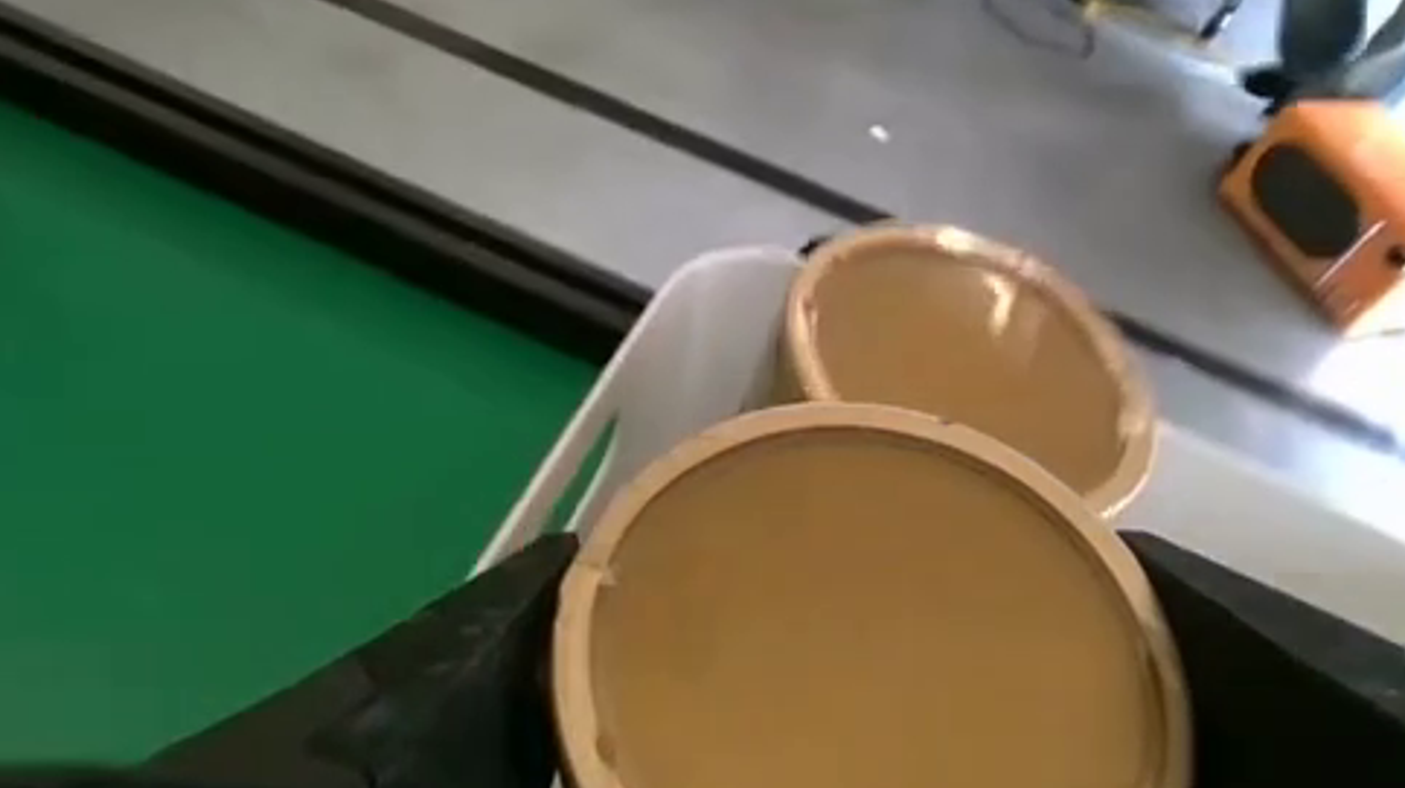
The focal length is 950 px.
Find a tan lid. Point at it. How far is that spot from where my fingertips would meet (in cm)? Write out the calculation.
Where the fingertips would meet: at (849, 579), depth ≈ 10.9 cm
Tan lid: at (874, 708), depth ≈ 9.2 cm
Ahead = object depth - fingertip depth = 9.2 - 10.9 = -1.7 cm
Right of the fingertips ≈ 0.1 cm
Down from the fingertips ≈ 1.0 cm
Total distance = √(ahead² + right² + down²) = √((-1.7)² + 0.1² + 1.0²) = 2.0 cm
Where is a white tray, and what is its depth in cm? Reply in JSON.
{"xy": [687, 373], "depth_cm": 20.0}
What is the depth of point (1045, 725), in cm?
9.1
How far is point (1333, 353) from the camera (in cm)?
196.5
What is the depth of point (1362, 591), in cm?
19.2
